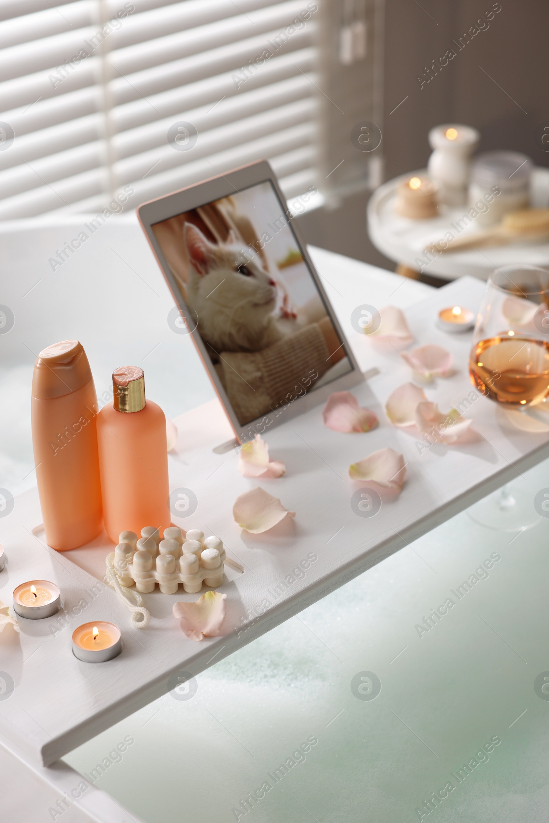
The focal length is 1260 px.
Measured along its longest side, the peach shampoo bottle at [67, 445] is about 16.4 cm.
Measured end to end, the white jar at [452, 161] is approximately 13.2 cm.
As for the lit tealight candle at [96, 642] and the white jar at [452, 161], the farther away is the white jar.
The physical length of the tablet comes to roughly 23.7 cm.
Side to side, the width of the tablet is about 14.4 cm.
The white jar at [452, 161] is approximately 6.8 cm in width.
The peach shampoo bottle at [67, 445] lies at roughly 100.9 cm from the camera.
